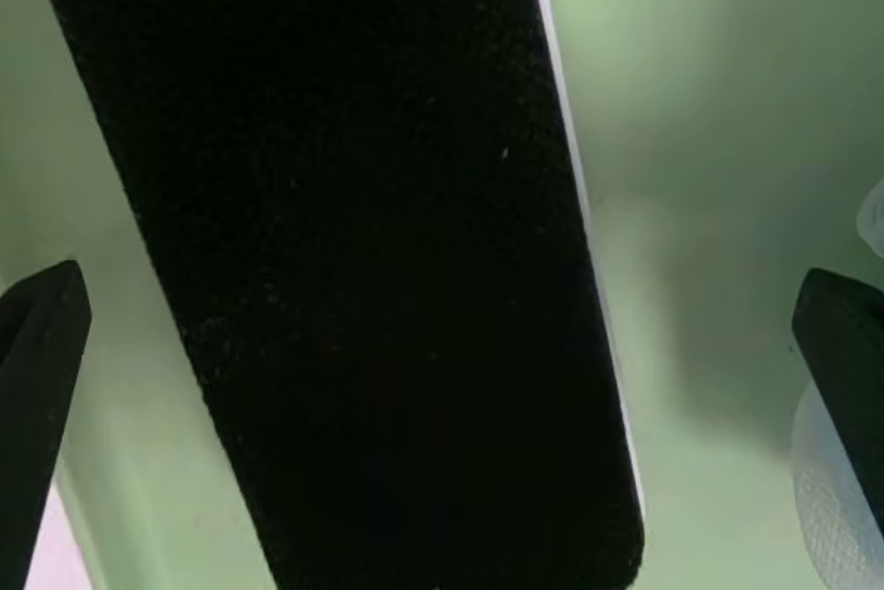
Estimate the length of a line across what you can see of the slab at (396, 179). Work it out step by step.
True size: about 5.4 cm
Opposite edges: (140, 231), (568, 145)
Size in pixels = sqrt((568 - 140)^2 + (231 - 145)^2) = 437 px
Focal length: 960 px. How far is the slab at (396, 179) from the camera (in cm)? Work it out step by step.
Depth = focal length * true size / size in pixels = 960 * 5.4 / 437 = 11.9 cm
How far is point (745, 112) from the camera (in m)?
0.142
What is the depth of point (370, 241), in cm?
12.1
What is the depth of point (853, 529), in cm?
12.3
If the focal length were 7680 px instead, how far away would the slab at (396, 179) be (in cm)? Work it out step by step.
Depth = focal length * true size / size in pixels = 7680 * 5.4 / 437 = 94.9 cm
